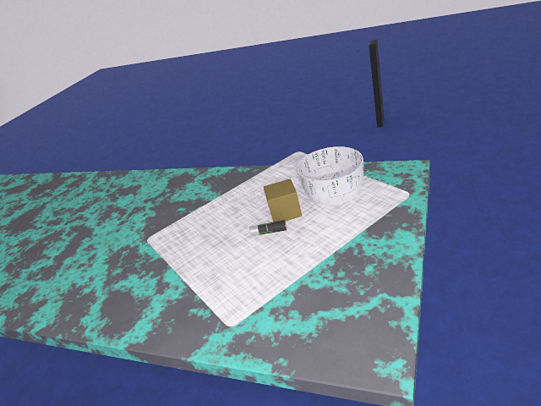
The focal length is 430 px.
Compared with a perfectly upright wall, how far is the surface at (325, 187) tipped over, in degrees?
approximately 3°
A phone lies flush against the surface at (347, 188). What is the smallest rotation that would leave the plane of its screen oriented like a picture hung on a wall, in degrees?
approximately 7°
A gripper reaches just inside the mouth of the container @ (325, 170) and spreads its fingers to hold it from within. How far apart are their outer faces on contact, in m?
approximately 0.12 metres
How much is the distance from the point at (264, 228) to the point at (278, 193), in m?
approximately 0.07 metres
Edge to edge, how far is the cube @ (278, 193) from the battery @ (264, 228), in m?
approximately 0.01 metres
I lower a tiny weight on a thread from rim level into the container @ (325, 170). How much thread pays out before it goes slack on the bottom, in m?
approximately 0.05 metres
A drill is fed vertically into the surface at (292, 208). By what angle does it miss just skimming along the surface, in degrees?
approximately 0°
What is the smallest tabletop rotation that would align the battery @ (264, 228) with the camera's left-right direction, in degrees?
approximately 1°
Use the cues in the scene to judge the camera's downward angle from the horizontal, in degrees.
approximately 33°
